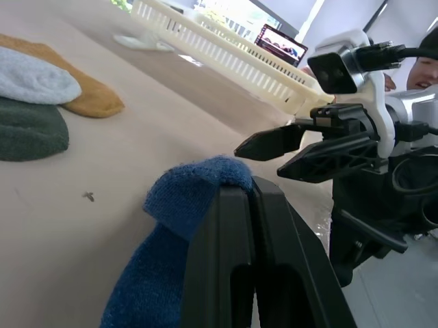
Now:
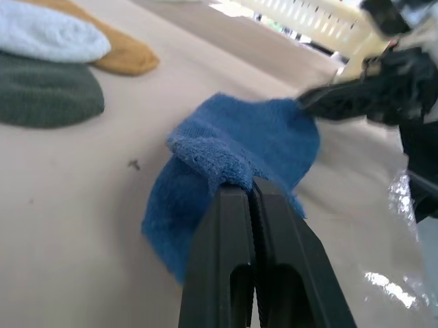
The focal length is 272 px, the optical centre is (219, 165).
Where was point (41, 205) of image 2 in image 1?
[1, 227]
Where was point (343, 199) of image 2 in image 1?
hidden
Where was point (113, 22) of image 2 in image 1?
[87, 67]
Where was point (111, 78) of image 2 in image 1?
[78, 119]
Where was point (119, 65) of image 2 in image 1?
[87, 109]
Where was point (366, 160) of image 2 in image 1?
[297, 202]
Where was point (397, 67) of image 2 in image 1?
moved
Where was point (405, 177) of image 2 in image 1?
[329, 218]
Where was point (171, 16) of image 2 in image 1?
[142, 64]
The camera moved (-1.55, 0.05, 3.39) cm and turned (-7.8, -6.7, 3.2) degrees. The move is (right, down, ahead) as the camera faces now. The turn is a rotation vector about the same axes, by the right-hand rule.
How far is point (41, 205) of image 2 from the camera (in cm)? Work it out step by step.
Match in image 1: (1, 227)
Lens distortion: too large to triangulate
Depth by eye ≈ 10.8 cm
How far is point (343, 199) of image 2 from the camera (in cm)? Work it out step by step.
Match in image 1: hidden, so can't triangulate
Depth by eye ≈ 17.7 cm
